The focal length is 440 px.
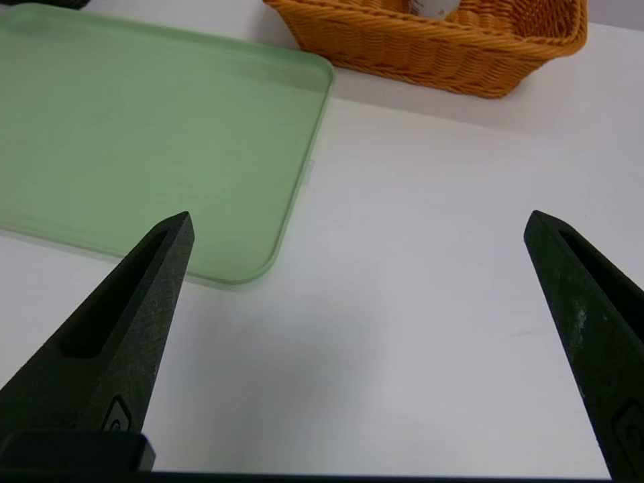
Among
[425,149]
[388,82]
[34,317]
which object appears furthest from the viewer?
[388,82]

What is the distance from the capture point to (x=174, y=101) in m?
0.430

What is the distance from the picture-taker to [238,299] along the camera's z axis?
33.5 cm

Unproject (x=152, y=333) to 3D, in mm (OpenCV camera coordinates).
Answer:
(-35, 19, 91)

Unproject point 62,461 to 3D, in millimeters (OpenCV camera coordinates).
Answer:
(-32, 27, 53)

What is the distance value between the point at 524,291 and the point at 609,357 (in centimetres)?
28.5

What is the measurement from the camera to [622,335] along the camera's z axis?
0.253 ft

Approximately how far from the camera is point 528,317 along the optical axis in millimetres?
334

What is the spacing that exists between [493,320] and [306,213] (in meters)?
0.172

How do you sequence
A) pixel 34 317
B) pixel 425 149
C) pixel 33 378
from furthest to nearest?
pixel 425 149
pixel 34 317
pixel 33 378

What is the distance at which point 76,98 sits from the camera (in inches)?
16.87

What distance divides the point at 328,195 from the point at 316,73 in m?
0.152

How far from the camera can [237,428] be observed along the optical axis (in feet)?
0.956

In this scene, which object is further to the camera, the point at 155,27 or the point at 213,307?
the point at 155,27

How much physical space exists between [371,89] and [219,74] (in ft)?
0.518

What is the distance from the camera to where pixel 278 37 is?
48.3 centimetres

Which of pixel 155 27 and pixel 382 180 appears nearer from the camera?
pixel 382 180

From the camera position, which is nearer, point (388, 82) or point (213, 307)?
point (213, 307)

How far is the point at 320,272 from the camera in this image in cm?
34.8

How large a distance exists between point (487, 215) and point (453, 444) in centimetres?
19.0

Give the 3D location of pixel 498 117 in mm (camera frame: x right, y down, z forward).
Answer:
(177, -124, 434)

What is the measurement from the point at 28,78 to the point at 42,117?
0.061 meters

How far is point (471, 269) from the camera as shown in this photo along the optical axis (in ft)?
1.156
